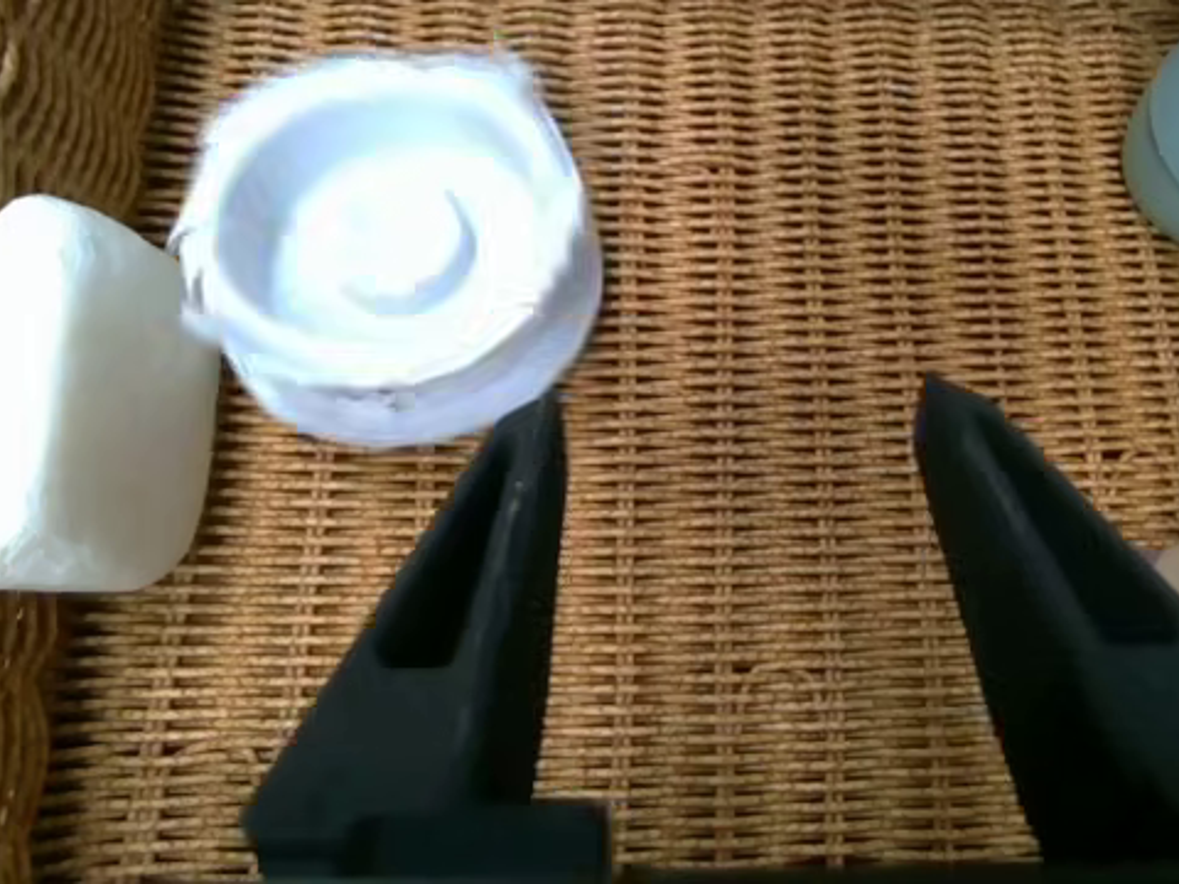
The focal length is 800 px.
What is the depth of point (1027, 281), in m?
0.251
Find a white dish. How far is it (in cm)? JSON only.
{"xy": [384, 234], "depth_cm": 20.0}
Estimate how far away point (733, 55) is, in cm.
26.1
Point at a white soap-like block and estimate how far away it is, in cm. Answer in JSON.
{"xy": [65, 391], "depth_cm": 16.1}
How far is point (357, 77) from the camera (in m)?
0.201
